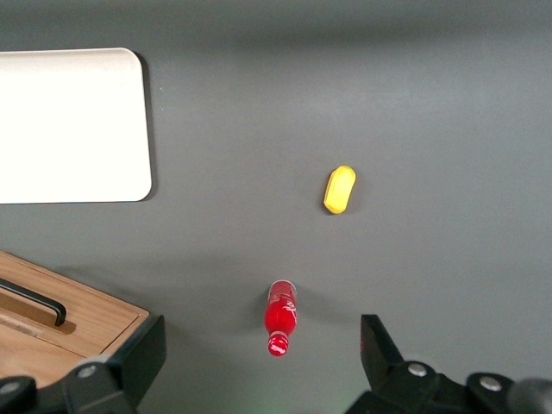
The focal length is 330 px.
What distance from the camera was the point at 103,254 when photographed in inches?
25.19

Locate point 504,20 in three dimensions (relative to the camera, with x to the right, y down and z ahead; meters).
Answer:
(0.385, -0.320, 0.563)

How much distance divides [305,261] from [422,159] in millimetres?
285

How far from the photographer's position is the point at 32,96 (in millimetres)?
593

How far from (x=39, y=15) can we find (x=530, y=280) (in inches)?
40.23

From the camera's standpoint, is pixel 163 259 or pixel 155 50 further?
pixel 163 259

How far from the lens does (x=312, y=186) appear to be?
613mm

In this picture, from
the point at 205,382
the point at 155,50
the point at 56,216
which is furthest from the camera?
the point at 205,382

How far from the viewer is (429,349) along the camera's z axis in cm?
66.0

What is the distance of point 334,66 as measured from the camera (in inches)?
22.79

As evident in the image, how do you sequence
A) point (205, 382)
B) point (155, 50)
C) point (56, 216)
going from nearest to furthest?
point (155, 50), point (56, 216), point (205, 382)

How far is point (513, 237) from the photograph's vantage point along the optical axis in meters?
0.622

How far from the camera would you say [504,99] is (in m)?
0.583

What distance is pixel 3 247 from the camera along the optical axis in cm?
64.1

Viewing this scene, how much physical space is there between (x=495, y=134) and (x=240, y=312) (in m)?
0.580

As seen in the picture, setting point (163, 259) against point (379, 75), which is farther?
point (163, 259)

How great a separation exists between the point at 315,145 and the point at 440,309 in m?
0.402

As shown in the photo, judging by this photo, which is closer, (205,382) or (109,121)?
(109,121)

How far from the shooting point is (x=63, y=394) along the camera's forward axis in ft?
0.301

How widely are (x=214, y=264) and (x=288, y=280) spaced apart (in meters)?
0.146

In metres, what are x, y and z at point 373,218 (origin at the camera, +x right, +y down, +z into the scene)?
(0.175, 0.021, 0.620)

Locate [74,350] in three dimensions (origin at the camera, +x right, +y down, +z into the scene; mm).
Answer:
(-316, 220, 506)

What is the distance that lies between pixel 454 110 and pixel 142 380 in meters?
0.637
